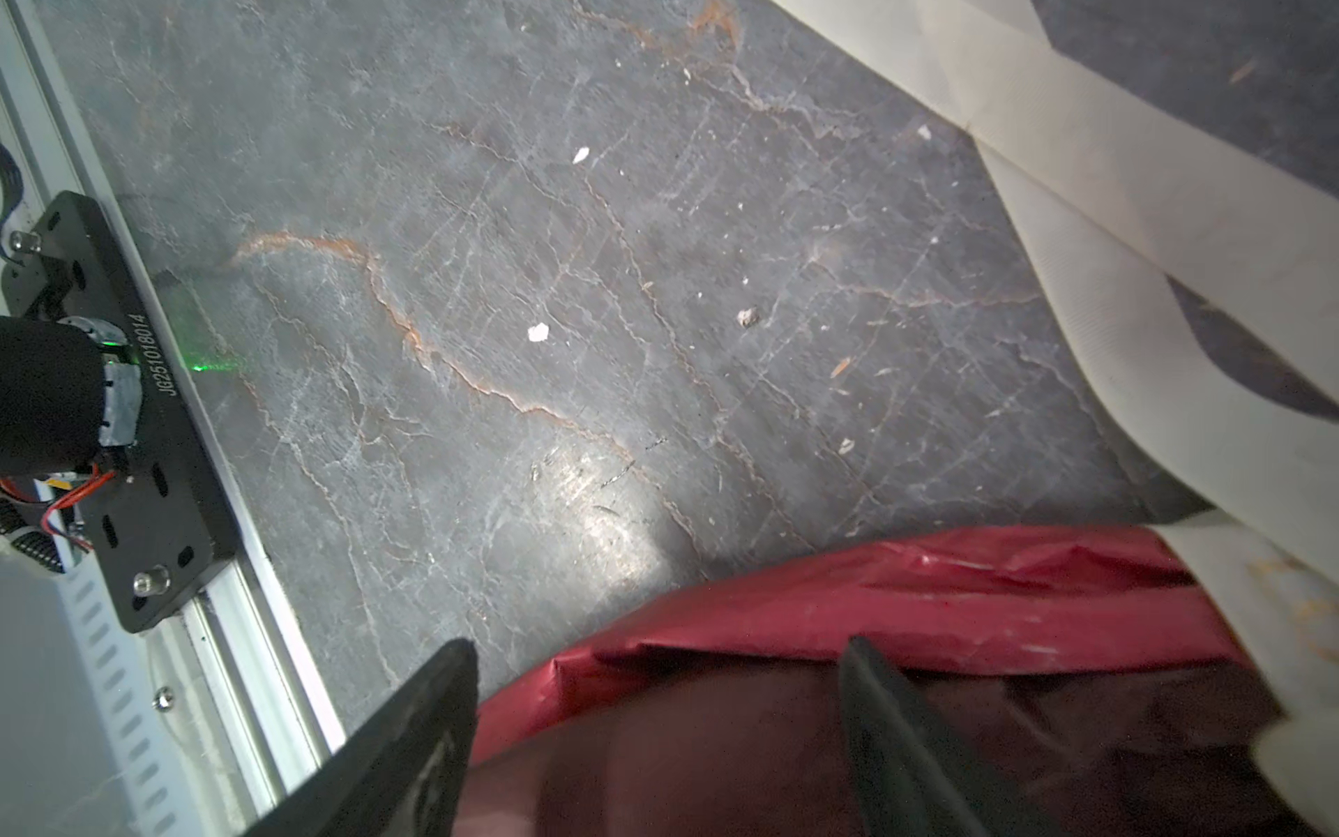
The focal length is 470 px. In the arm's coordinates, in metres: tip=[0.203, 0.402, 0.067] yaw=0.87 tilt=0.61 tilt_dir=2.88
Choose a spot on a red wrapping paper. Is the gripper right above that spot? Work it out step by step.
Red wrapping paper: at (905, 602)
Spot straight below the gripper: (701, 588)
Error right in the picture: about 0.049 m
Error up in the picture: about 0.011 m, ignoring height (the point only appears below the landing spot because of the viewpoint)
Picture right, in the arm's axes = (cos(yaw), sin(yaw)) = (cos(0.87), sin(0.87)) = (0.645, 0.764)
Picture up, in the arm's axes = (-sin(yaw), cos(yaw)) = (-0.764, 0.645)
Move = error right * picture right + error up * picture up = 0.049 * (0.645, 0.764) + 0.011 * (-0.764, 0.645) = (0.023, 0.045) m
New position = tip + move = (0.203, 0.402) + (0.023, 0.045) = (0.226, 0.447) m
Distance to move = sqrt(0.023^2 + 0.045^2) = 0.051 m
Lined up (within 0.02 m)? 0.051 >= 0.02, so no
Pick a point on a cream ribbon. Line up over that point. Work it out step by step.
Cream ribbon: at (1160, 217)
Spot straight below the gripper: (701, 588)
Error right in the picture: about 0.118 m
Error up in the picture: about 0.094 m
Picture right, in the arm's axes = (cos(yaw), sin(yaw)) = (cos(0.87), sin(0.87)) = (0.645, 0.764)
Picture up, in the arm's axes = (-sin(yaw), cos(yaw)) = (-0.764, 0.645)
Move = error right * picture right + error up * picture up = 0.118 * (0.645, 0.764) + 0.094 * (-0.764, 0.645) = (0.004, 0.151) m
New position = tip + move = (0.203, 0.402) + (0.004, 0.151) = (0.207, 0.553) m
Distance to move = sqrt(0.004^2 + 0.151^2) = 0.151 m
Already lined up (within 0.02 m)? 0.151 >= 0.02, so no
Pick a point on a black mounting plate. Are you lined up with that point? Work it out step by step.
Black mounting plate: at (145, 434)
Spot straight below the gripper: (701, 588)
Error right in the picture: about -0.246 m
Error up in the picture: about 0.045 m
Picture right, in the arm's axes = (cos(yaw), sin(yaw)) = (cos(0.87), sin(0.87)) = (0.645, 0.764)
Picture up, in the arm's axes = (-sin(yaw), cos(yaw)) = (-0.764, 0.645)
Move = error right * picture right + error up * picture up = -0.246 * (0.645, 0.764) + 0.045 * (-0.764, 0.645) = (-0.193, -0.159) m
New position = tip + move = (0.203, 0.402) + (-0.193, -0.159) = (0.010, 0.243) m
Distance to move = sqrt((-0.193)^2 + (-0.159)^2) = 0.250 m
Lined up (within 0.02 m)? 0.250 >= 0.02, so no
